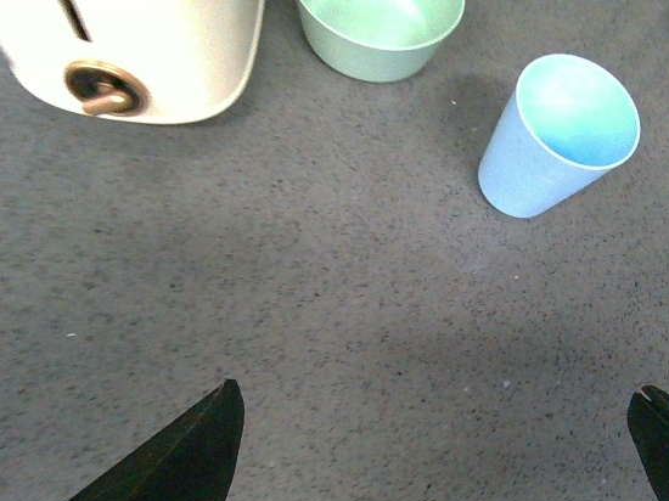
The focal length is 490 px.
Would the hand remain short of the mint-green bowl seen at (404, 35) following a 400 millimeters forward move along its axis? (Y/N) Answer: N
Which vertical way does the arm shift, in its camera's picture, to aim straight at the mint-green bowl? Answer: up
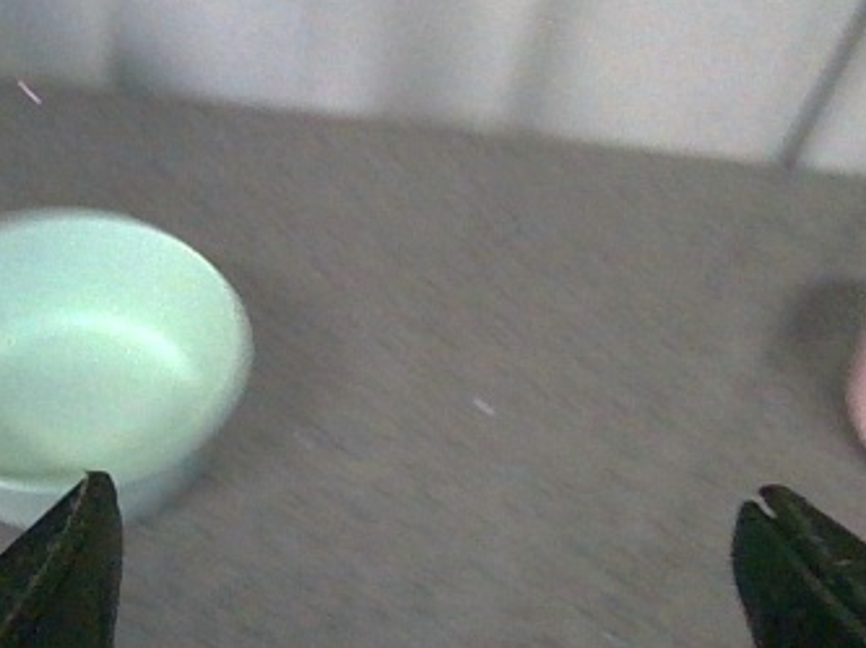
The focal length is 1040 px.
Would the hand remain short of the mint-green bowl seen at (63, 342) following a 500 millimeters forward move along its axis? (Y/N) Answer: N
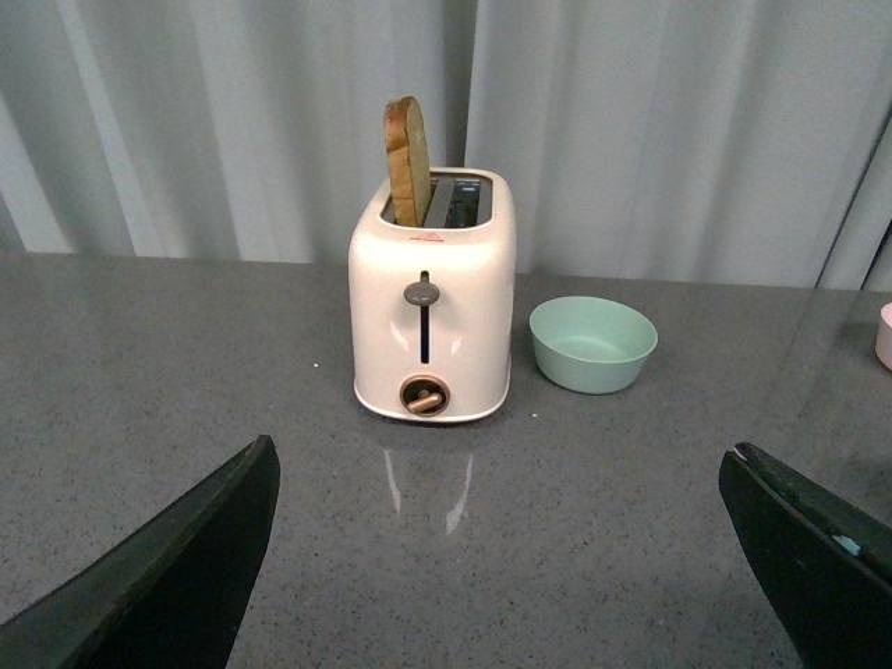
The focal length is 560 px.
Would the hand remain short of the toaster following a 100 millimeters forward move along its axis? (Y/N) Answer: Y
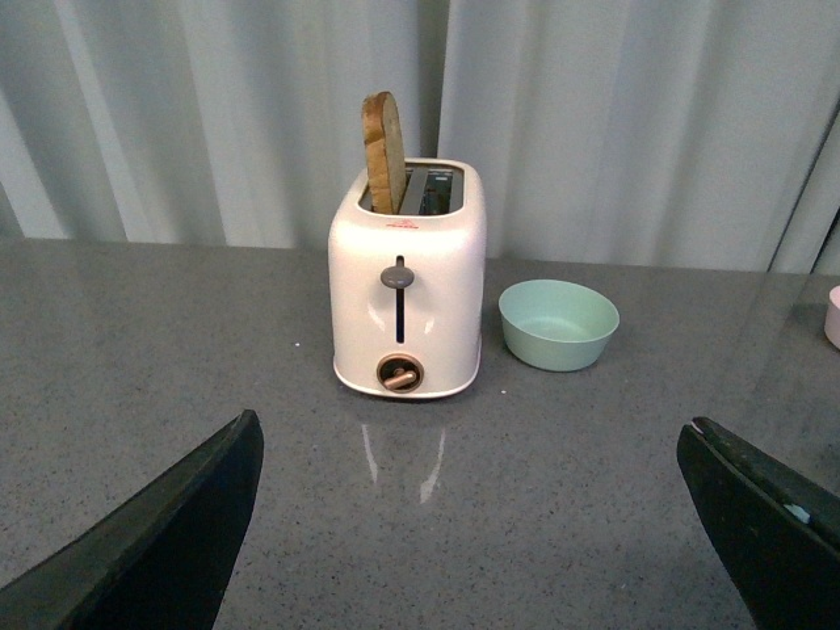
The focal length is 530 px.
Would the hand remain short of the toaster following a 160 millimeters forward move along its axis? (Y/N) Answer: Y
